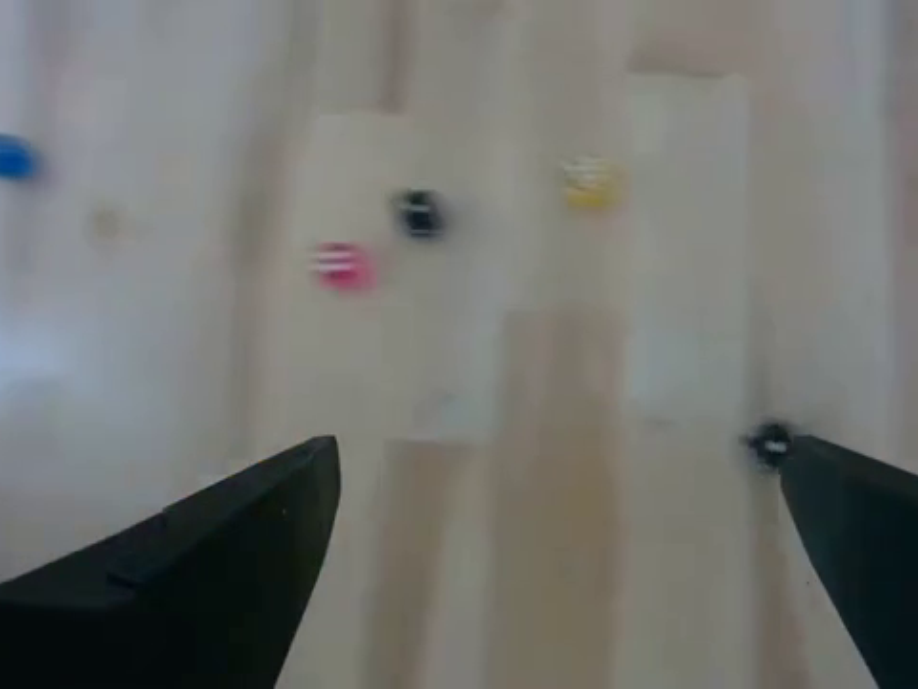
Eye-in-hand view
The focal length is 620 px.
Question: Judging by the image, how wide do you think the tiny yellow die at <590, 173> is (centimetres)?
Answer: 2.0 centimetres

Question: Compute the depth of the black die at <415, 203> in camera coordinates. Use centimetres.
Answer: 22.8 centimetres

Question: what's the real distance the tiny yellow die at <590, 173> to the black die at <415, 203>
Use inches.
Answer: 2.6 inches

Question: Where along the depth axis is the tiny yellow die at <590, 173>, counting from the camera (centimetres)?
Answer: 23.0 centimetres

